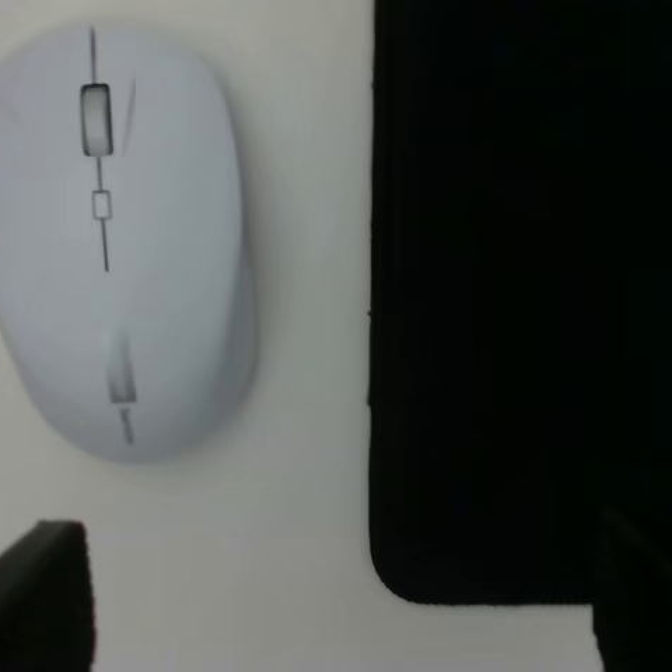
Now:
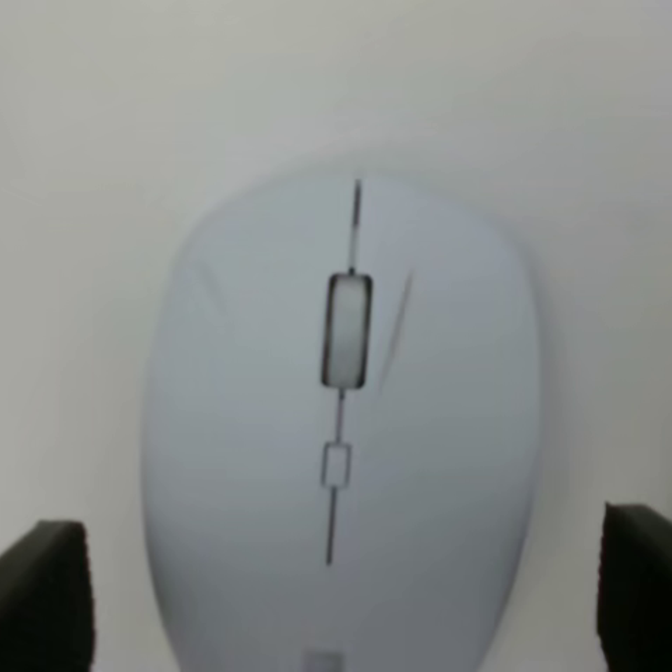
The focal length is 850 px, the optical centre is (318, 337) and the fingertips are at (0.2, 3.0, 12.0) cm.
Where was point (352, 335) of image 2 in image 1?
[99, 121]
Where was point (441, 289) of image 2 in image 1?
[154, 82]
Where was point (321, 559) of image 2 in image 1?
[101, 267]
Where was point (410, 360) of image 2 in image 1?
[142, 133]
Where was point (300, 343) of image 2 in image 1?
[64, 132]
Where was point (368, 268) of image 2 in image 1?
[105, 79]
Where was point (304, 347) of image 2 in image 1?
[68, 135]
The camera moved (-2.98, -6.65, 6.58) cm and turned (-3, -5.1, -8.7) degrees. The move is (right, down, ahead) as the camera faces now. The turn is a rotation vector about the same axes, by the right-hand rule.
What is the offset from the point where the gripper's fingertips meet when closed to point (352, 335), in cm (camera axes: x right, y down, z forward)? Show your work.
Match in image 1: (99, 121)
Lens distortion: small
Without the rotation = (99, 121) rotated by (3, 5.1, 8.7) degrees = (213, 52)
Shift in y = 52 - 335 = -283 px
Pixels from centre = 52 - 337 = -285 px
Depth = (focal length * move down - pixels from centre * move ahead) / shift = (850 * (-6.65) - (-285) * 6.58) / (-283) = (-5652.5 - (-1875.3)) / (-283) = -3777.2 / (-283) = 13.3 cm
Right of the camera = (x - centre x) * depth / focal length = (352 - 318) * 13.3 / 850 = 0.5 cm
Down from the camera = (y - centre y) * depth / focal length = (335 - 337) * 13.3 / 850 = 0.0 cm
Offset = (right, down, depth) - fingertips = (0.5, 0.0, 13.3) - (0.2, 3.0, 12.0) = (0.3, -3.0, 1.3) cm
Between the fingers? no
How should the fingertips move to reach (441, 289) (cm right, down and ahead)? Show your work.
Match in image 1: (154, 82)
Lens distortion: small
Without the rotation = (154, 82) rotated by (3, 5.1, 8.7) degrees = (273, 19)
Shift in y = 19 - 289 = -270 px
Pixels from centre = 19 - 337 = -318 px
Depth = (focal length * move down - pixels from centre * move ahead) / shift = (850 * (-6.65) - (-318) * 6.58) / (-270) = (-5652.5 - (-2092.44)) / (-270) = -3560.06 / (-270) = 13.2 cm
Right of the camera = (x - centre x) * depth / focal length = (441 - 318) * 13.2 / 850 = 1.9 cm
Down from the camera = (y - centre y) * depth / focal length = (289 - 337) * 13.2 / 850 = -0.7 cm
Offset = (right, down, depth) - fingertips = (1.9, -0.7, 13.2) - (0.2, 3.0, 12.0) = (1.7, -3.7, 1.2) cm
Between the fingers? no
